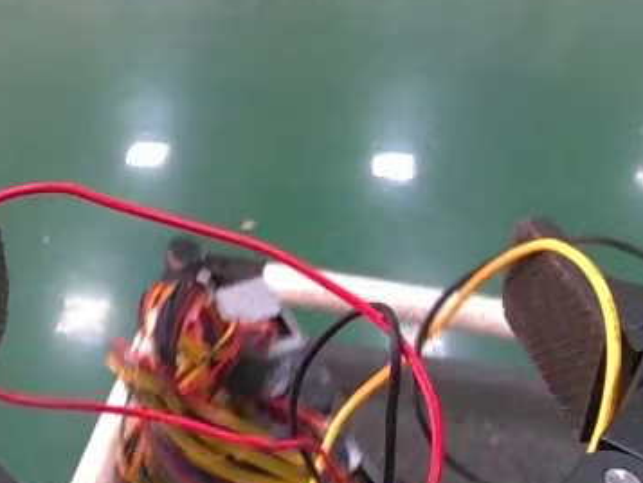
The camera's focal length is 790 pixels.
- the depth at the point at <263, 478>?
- 0.312 m
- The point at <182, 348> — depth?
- 0.327 m
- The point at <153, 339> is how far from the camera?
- 0.309 m
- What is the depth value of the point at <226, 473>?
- 0.311 m
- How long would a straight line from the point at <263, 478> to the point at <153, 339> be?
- 0.069 m
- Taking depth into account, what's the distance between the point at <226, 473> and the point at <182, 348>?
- 0.053 m
